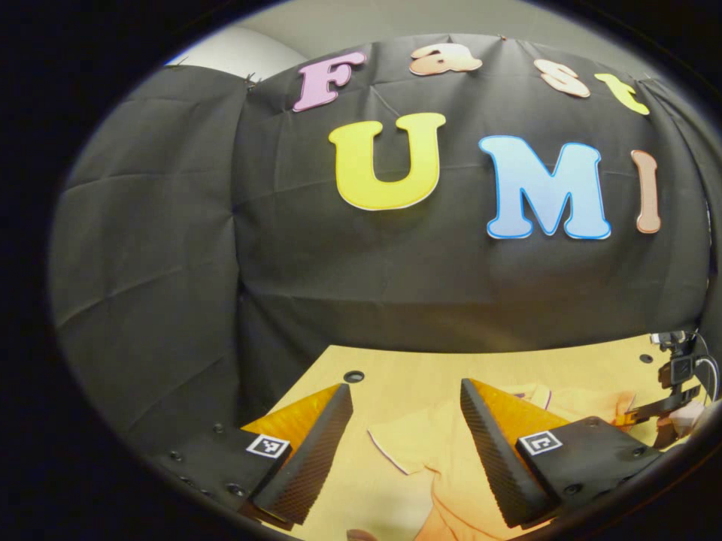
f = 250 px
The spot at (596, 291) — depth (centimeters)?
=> 47.5
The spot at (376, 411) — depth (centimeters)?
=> 46.8
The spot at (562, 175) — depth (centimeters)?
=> 47.8
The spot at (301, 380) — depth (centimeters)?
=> 61.0
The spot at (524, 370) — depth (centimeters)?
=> 49.2
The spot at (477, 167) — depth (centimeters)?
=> 60.7
